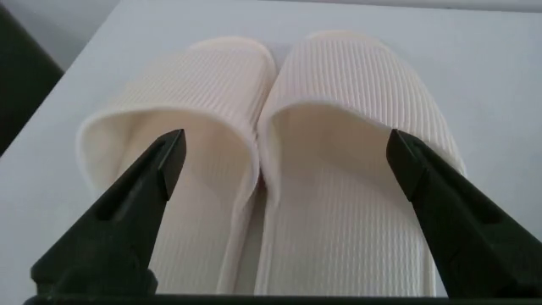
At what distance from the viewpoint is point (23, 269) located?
19.4 centimetres

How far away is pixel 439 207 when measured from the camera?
0.300ft

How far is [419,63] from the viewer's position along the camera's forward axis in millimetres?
281

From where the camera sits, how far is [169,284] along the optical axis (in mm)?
171

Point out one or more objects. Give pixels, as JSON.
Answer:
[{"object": "cream slippers", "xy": [339, 102]}]
